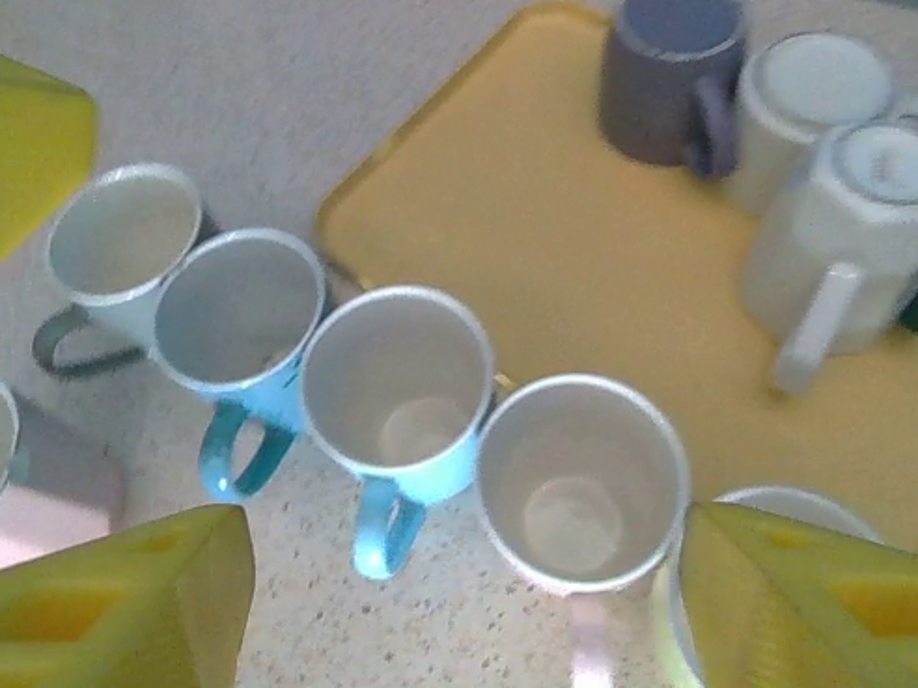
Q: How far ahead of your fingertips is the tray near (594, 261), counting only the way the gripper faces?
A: 326mm
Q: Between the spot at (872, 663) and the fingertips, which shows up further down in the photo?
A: The spot at (872, 663)
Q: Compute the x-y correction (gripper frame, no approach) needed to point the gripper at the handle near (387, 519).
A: Left by 28mm, down by 141mm
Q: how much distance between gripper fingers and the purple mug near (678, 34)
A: 375mm
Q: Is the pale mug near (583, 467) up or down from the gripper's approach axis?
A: Down
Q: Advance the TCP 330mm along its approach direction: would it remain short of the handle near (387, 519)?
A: No
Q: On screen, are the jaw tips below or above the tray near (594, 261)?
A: Below
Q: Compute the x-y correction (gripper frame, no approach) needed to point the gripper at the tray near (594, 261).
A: Right by 80mm, down by 116mm
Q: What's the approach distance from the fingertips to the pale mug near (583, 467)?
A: 213mm
